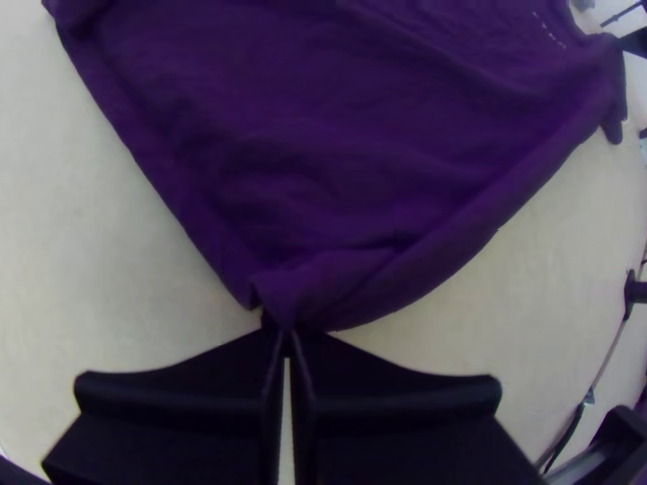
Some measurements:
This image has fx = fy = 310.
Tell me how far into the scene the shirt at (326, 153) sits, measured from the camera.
Roughly 0.145 metres from the viewpoint.
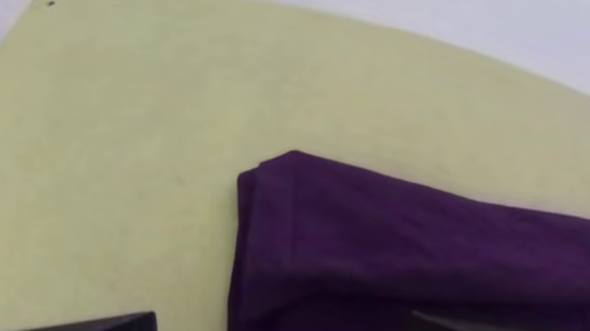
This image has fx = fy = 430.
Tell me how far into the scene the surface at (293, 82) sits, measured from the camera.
Roughly 0.315 metres from the viewpoint.
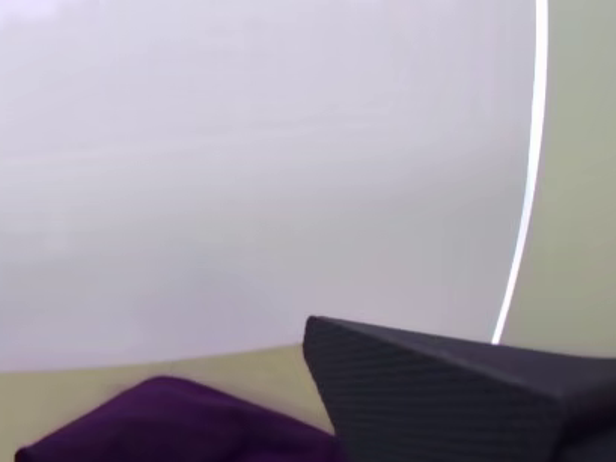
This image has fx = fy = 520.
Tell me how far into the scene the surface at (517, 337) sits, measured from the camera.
Roughly 0.889 metres from the viewpoint.
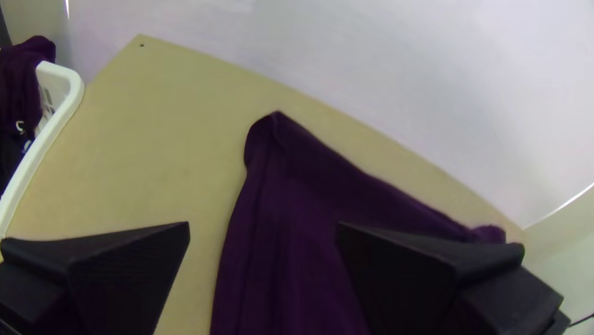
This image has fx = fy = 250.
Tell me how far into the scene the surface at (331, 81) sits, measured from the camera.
Roughly 0.489 metres from the viewpoint.
